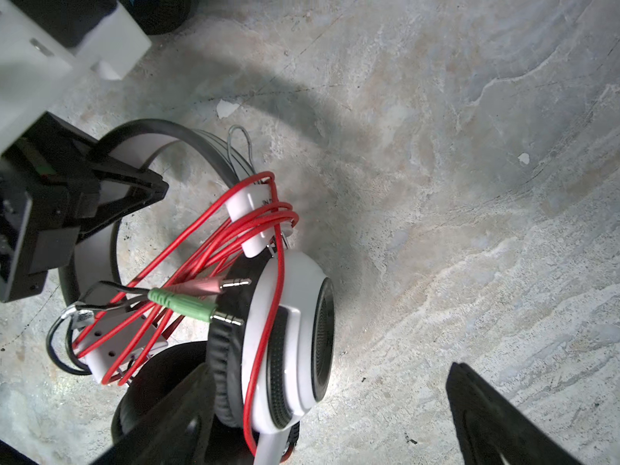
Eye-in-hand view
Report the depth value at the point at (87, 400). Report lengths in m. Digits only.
0.29

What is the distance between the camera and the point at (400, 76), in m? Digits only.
0.20

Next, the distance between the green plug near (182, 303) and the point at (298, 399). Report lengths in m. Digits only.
0.07

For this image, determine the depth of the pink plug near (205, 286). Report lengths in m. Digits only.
0.14

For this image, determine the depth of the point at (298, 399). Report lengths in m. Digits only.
0.13

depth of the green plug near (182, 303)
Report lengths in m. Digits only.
0.14

